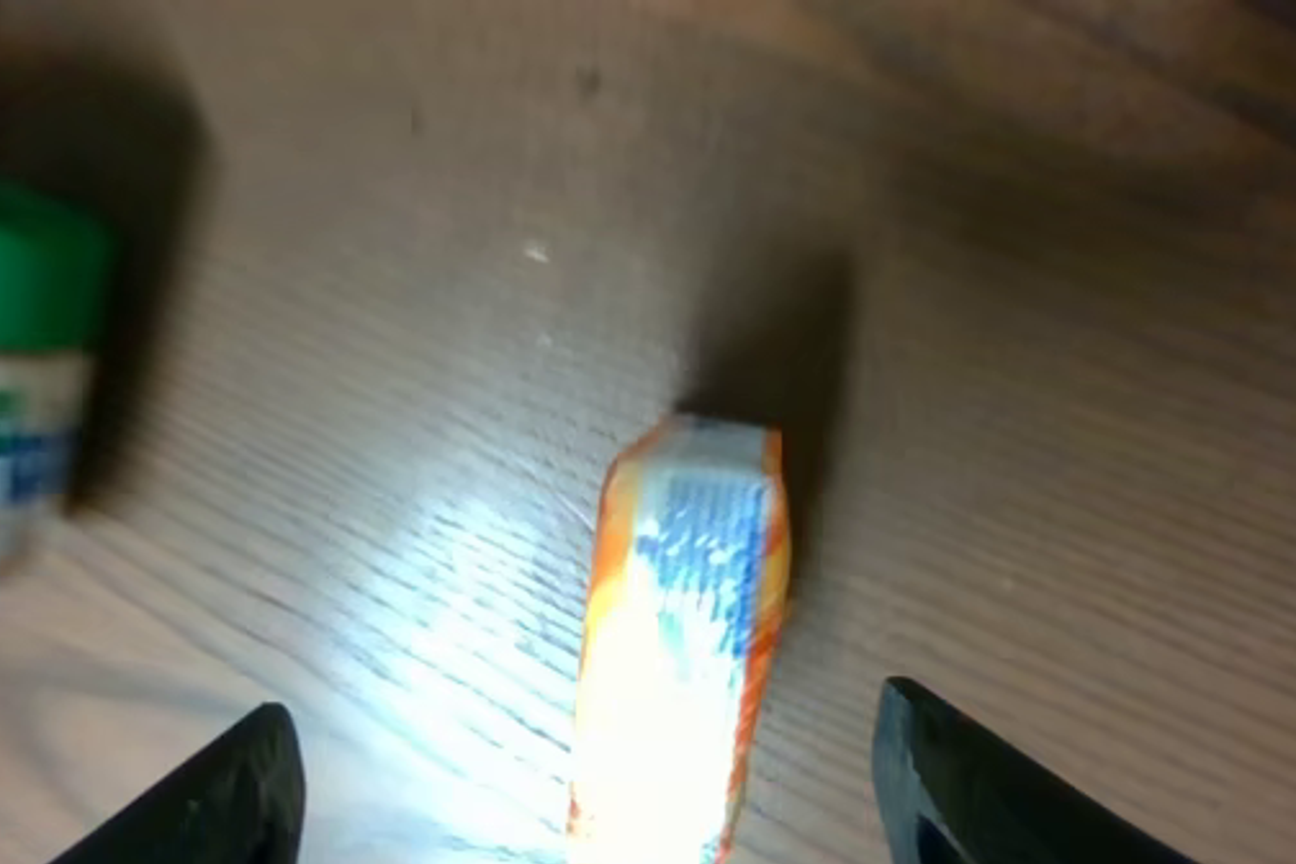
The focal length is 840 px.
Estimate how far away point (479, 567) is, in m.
0.192
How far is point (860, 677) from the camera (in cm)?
17.6
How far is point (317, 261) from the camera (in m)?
0.187
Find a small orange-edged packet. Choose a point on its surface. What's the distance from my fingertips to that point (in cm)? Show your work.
Where the fingertips would meet: at (566, 765), depth ~ 9.5 cm
Small orange-edged packet: at (687, 592), depth ~ 12.6 cm
Forward = object depth - fingertip depth = 12.6 - 9.5 = 3.1 cm
Right of the fingertips ~ 1.8 cm
Down from the fingertips ~ -1.5 cm
Straight-line distance = sqrt(forward**2 + right**2 + down**2) = sqrt(3.1**2 + 1.8**2 + (-1.5)**2) = 3.9 cm
